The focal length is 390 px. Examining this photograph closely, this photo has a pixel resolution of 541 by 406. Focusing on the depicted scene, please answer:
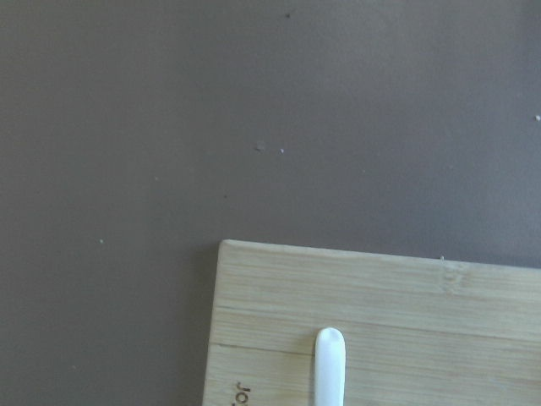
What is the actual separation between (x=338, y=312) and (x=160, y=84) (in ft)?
0.63

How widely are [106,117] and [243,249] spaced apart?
135 mm

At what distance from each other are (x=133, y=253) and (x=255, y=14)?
18.4 cm

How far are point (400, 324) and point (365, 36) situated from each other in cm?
18.8

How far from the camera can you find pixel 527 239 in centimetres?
24.8

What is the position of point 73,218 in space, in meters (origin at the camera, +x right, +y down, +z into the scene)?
(-0.136, 0.012, 0.270)

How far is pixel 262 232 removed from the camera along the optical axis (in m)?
0.26

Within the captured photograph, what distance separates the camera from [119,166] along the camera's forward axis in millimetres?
270

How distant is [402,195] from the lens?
10.06 inches

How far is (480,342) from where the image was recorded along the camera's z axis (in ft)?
0.76

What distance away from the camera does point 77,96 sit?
27.5cm

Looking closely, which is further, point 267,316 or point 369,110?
point 369,110

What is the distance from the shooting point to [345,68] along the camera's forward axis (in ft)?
0.86

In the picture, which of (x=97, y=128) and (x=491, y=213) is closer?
(x=491, y=213)

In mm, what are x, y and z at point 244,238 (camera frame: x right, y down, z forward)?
(-18, 24, 261)

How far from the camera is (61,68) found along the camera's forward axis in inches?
10.92

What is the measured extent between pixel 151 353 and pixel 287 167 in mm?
154

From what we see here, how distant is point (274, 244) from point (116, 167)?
12.1 centimetres

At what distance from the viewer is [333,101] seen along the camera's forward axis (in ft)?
0.86

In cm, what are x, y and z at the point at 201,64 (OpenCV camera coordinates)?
(-4.8, -9.5, 27.1)

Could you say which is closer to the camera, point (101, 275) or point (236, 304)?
point (236, 304)
